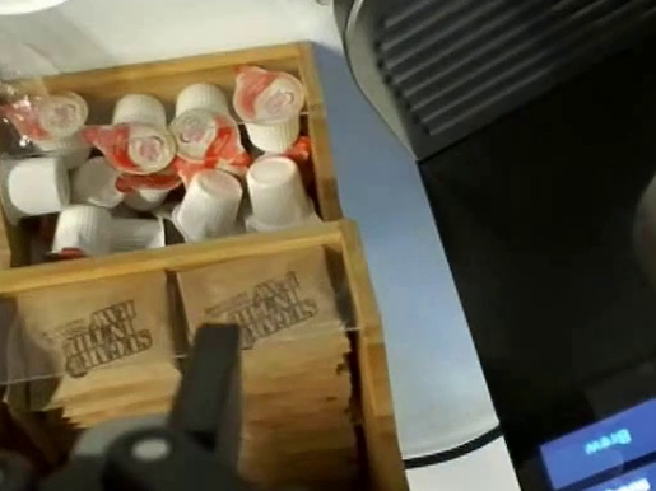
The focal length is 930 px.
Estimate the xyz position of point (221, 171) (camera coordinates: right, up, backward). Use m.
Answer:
(-0.057, 0.039, -0.490)

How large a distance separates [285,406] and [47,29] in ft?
0.715

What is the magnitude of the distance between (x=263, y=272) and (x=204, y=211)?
0.105 meters

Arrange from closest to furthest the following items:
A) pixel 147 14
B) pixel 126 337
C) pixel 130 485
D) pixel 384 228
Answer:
pixel 130 485, pixel 126 337, pixel 147 14, pixel 384 228

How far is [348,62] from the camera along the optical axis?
0.454 m

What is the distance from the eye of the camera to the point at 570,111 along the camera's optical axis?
47.4 centimetres

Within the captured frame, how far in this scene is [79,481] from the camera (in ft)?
0.377

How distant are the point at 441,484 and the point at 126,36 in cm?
53.4

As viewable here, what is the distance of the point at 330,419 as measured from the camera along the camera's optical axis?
41.6 cm

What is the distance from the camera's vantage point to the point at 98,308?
15.08 inches

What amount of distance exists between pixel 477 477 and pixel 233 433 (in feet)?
2.430

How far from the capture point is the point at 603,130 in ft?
1.497

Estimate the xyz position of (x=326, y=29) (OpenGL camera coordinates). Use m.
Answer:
(-0.001, 0.111, -0.483)

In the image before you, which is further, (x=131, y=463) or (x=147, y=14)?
(x=147, y=14)

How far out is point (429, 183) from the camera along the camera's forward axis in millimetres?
498

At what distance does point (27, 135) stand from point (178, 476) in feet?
1.256

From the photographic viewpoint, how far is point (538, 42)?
46.0 cm

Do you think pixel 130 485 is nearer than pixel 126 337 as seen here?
Yes

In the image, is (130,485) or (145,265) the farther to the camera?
(145,265)

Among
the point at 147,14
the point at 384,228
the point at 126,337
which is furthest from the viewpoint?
the point at 384,228

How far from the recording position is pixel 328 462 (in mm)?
438

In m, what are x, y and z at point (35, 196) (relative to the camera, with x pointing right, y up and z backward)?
(-0.144, 0.024, -0.456)

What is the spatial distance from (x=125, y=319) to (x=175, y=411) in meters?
0.262
